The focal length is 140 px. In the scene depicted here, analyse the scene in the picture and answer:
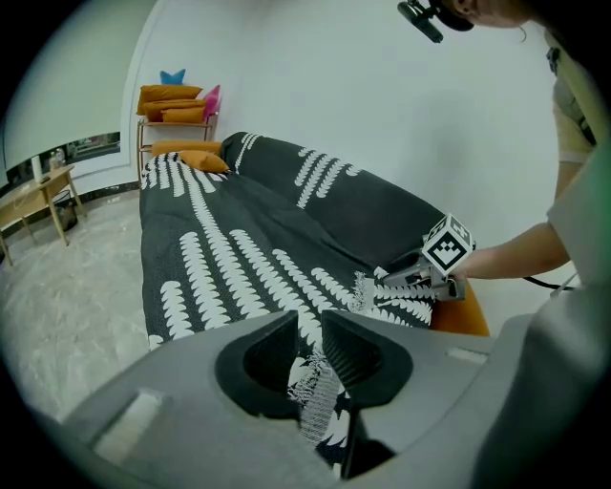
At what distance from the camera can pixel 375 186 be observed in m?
0.446

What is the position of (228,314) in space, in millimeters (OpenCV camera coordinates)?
(-129, 122, 210)

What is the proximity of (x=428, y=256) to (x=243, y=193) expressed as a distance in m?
0.671

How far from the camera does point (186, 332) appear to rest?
6.46 inches

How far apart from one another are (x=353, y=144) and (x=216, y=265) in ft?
2.036

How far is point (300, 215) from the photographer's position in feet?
1.826

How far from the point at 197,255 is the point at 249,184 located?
0.533 m

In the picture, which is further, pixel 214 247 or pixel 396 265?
pixel 396 265

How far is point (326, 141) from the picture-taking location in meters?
0.567

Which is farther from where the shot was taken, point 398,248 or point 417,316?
point 398,248

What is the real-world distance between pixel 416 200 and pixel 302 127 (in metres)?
0.624

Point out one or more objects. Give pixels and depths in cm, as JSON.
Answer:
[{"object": "black-and-white woven blanket", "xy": [220, 257], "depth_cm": 28.9}]

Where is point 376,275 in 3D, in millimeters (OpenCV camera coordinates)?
(223, 106, 423)

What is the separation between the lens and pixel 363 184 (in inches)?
18.22

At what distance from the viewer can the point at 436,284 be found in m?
0.215

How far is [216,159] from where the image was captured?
65.7cm

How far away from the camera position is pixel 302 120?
605mm

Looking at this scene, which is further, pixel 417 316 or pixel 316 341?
pixel 417 316
